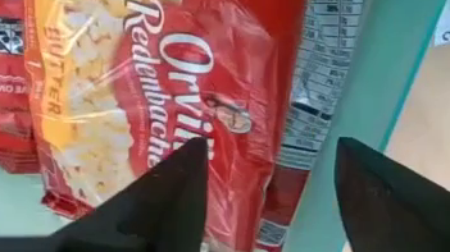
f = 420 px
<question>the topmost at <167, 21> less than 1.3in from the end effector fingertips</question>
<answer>nope</answer>
